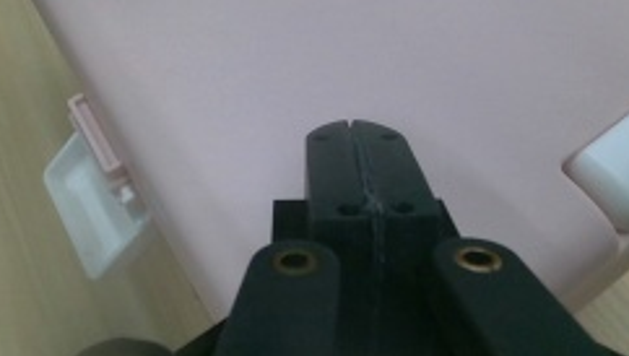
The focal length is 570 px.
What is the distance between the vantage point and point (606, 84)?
0.345 feet

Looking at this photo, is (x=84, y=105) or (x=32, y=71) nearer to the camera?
(x=84, y=105)

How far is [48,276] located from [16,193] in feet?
0.181

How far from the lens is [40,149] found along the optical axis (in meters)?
0.313

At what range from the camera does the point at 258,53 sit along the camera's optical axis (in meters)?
0.135

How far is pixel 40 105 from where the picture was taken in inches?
12.93

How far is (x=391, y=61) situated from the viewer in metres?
0.126

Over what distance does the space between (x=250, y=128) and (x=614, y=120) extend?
2.72 inches

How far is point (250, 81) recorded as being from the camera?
0.128m

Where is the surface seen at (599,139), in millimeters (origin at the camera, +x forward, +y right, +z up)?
(98, 49, 7)

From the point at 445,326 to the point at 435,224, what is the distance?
16 millimetres

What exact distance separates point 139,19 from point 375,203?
0.099 m

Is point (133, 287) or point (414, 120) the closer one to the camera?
point (414, 120)

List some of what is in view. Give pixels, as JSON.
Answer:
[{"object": "latch", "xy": [89, 203]}]

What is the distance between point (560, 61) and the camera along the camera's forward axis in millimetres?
112

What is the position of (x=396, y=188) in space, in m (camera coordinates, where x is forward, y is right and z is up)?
(0.083, 0.012, -0.001)

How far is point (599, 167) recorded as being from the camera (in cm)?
9.6

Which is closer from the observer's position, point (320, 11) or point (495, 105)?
point (495, 105)
